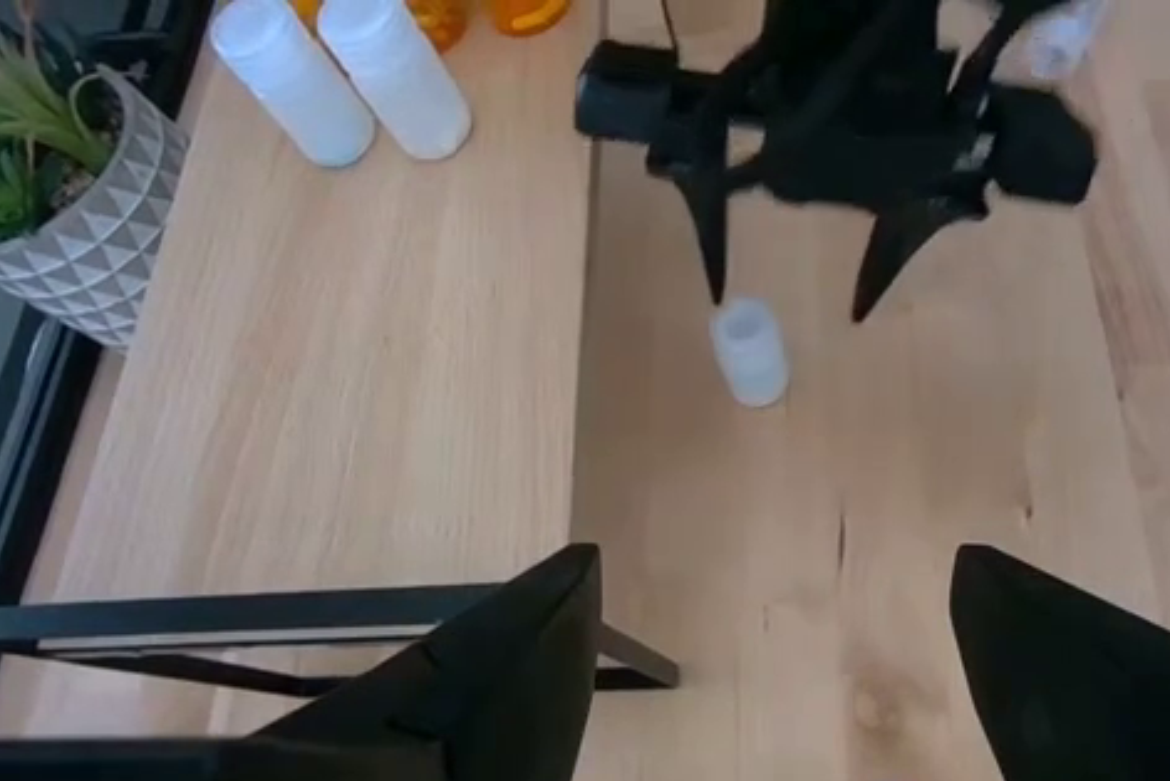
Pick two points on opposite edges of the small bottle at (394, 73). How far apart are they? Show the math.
Actual size ≈ 3.1 cm
Opposite edges: (362, 96), (431, 48)
Size in the image = sqrt((431 - 362)^2 + (96 - 48)^2) = 84 px
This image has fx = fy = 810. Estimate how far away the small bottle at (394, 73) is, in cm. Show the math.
Depth = focal length * actual size / size in the image = 810 * 3.1 / 84 = 29.9 cm
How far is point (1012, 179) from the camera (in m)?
0.283
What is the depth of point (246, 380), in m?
0.299
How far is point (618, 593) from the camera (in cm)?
39.6
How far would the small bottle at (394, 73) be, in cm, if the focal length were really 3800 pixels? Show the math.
Depth = focal length * actual size / size in the image = 3800 * 3.1 / 84 = 140.2 cm
